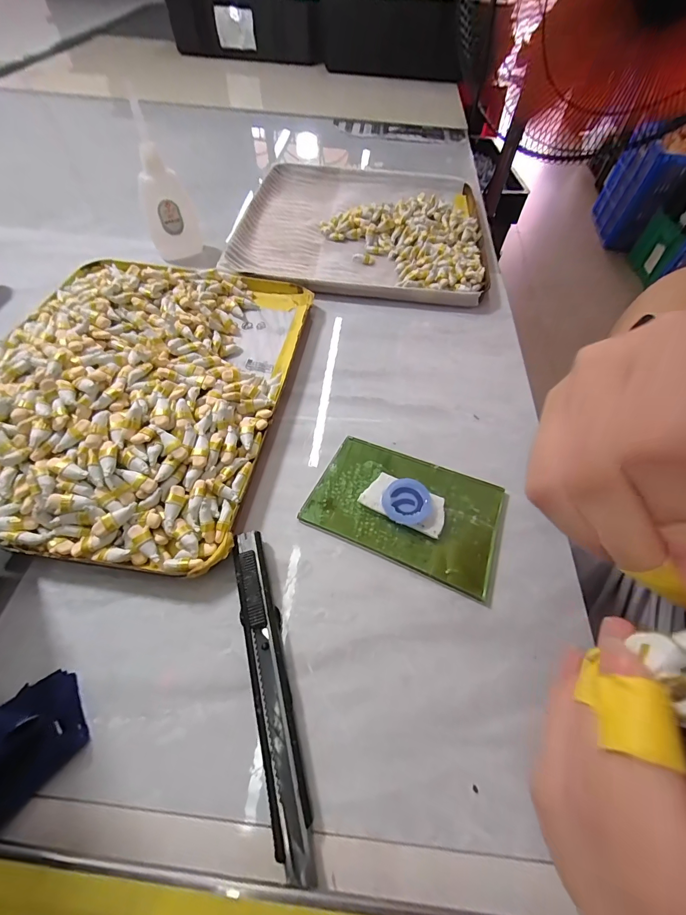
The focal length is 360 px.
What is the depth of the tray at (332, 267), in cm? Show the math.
Opposite edges: (233, 229), (493, 256)
True size parallel to the image plane ~ 26.8 cm
Size in the image = sqrt((493 - 233)**2 + (256 - 229)**2) = 261 px
Depth = focal length * true size / size in the image = 360 * 26.8 / 261 = 37.0 cm
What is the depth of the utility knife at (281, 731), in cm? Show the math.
Opposite edges: (249, 532), (301, 888)
True size parallel to the image plane ~ 15.9 cm
Size in the image = sqrt((301 - 249)**2 + (888 - 532)**2) = 360 px
Depth = focal length * true size / size in the image = 360 * 15.9 / 360 = 15.9 cm
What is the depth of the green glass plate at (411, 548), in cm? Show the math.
Opposite edges: (320, 477), (497, 556)
True size parallel to the image plane ~ 11.2 cm
Size in the image = sqrt((497 - 320)**2 + (556 - 477)**2) = 194 px
Depth = focal length * true size / size in the image = 360 * 11.2 / 194 = 20.8 cm
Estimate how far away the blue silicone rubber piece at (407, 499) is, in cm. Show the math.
Opposite edges: (381, 502), (432, 502)
True size parallel to the image plane ~ 2.9 cm
Size in the image = 432 - 381 = 51 px
Depth = focal length * true size / size in the image = 360 * 2.9 / 51 = 20.5 cm
